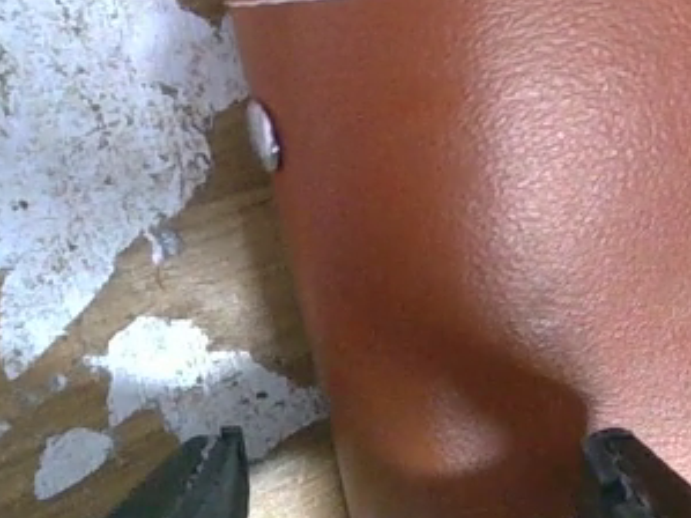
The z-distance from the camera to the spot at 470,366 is 90 mm.
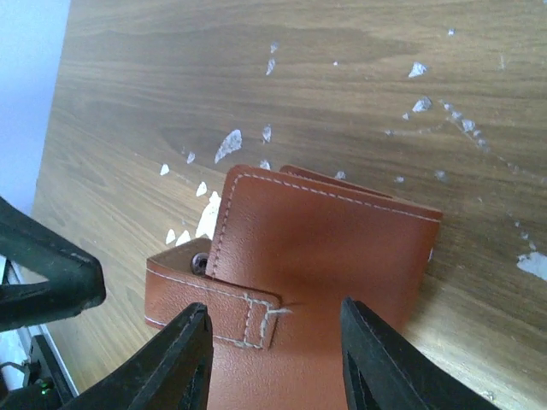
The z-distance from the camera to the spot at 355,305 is 88 mm.
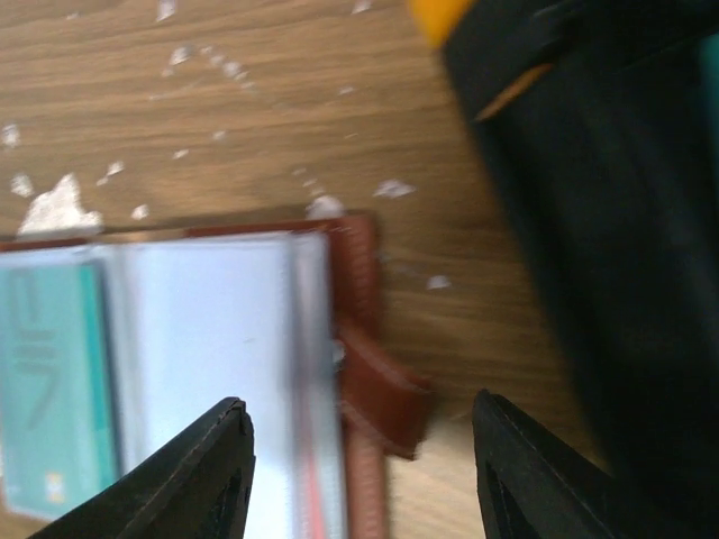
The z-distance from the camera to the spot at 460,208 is 108 mm.
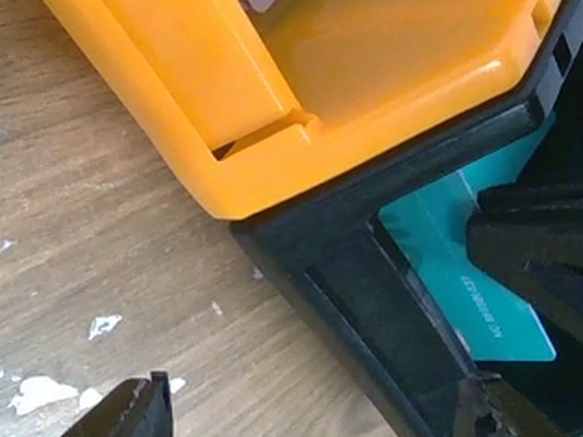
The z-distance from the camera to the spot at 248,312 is 196 mm.
